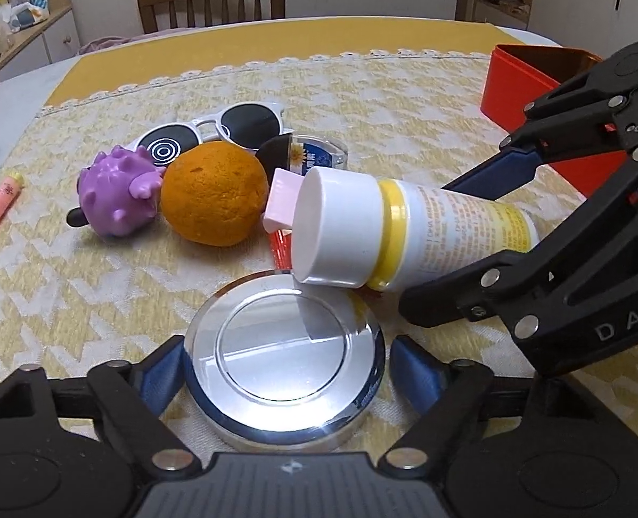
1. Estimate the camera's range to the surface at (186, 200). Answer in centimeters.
Somewhere near 17.5 centimeters.
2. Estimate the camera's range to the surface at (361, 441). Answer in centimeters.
Somewhere near 14.3 centimeters.
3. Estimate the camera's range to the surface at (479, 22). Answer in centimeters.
Somewhere near 255.6 centimeters.
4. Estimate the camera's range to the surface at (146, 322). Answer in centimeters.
Somewhere near 17.7 centimeters.
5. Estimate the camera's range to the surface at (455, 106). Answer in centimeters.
Somewhere near 33.1 centimeters.
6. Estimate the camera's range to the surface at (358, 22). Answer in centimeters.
Somewhere near 50.9 centimeters.
